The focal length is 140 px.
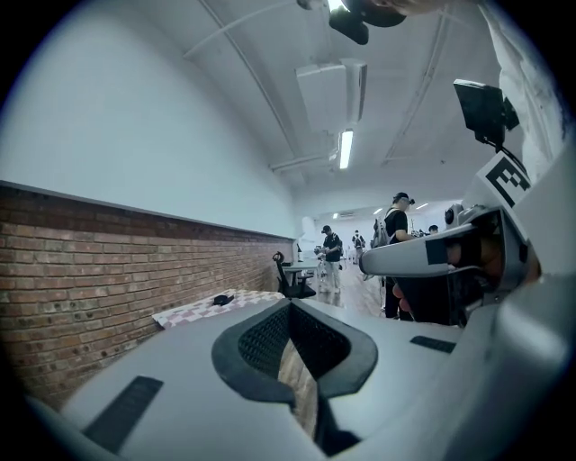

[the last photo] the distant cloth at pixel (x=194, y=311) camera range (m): 0.8
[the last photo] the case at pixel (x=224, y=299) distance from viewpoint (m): 1.0
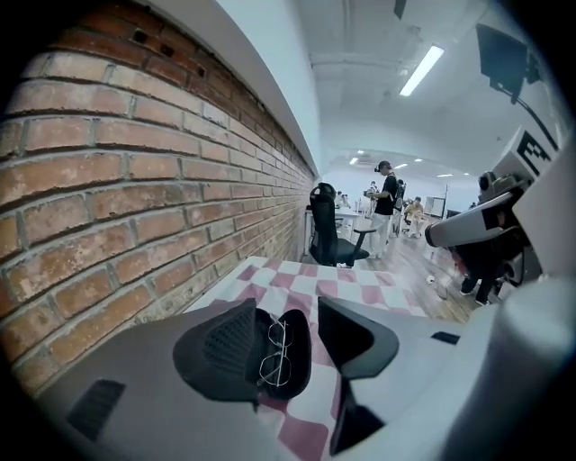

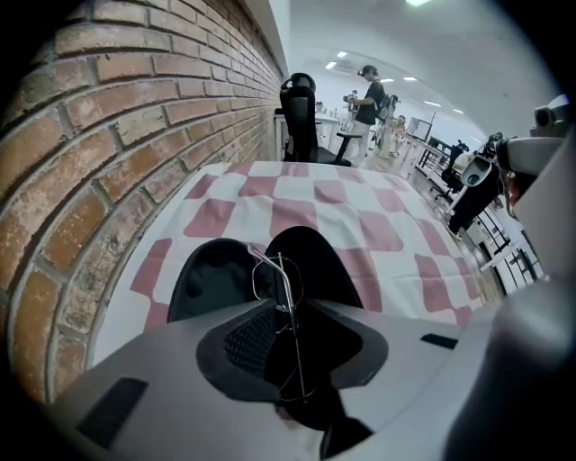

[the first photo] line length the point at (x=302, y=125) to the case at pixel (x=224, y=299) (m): 2.8
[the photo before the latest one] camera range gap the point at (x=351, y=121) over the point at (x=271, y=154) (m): 1.6
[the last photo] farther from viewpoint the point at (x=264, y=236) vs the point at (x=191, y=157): point at (x=191, y=157)
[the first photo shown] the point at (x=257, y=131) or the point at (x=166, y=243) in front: point at (x=166, y=243)
